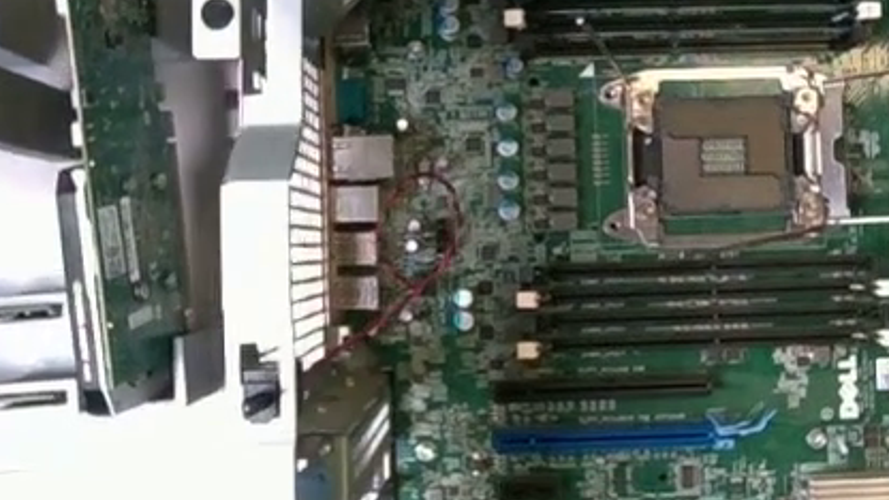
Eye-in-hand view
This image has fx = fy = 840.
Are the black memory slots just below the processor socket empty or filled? They are empty.
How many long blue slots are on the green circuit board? There is one long blue slot.
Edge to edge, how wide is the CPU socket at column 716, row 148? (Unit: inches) 3.4in, roughly.
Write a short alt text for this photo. A green Dell computer motherboard seen from above, next to a light metal case panel.
